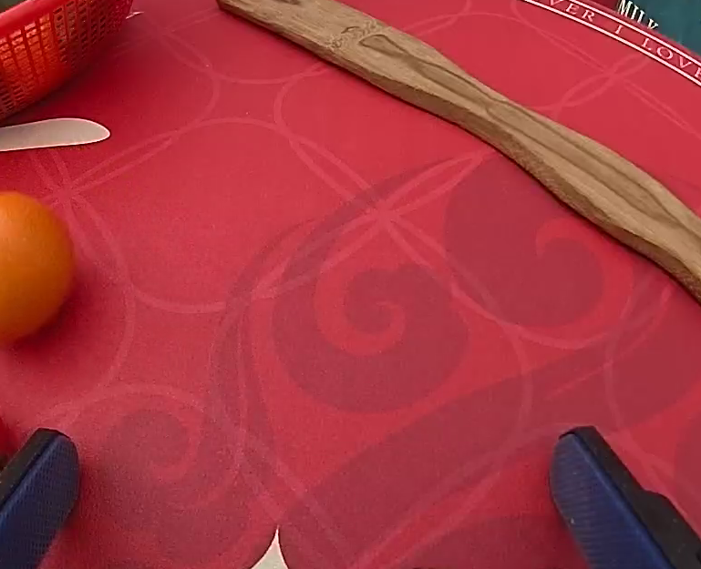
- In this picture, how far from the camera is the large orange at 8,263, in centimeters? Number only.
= 10.7
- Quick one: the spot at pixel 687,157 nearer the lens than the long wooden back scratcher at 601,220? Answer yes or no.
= no
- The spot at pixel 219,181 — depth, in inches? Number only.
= 6.3
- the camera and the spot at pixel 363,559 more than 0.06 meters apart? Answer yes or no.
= yes
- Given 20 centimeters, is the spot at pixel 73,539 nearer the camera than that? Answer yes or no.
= yes
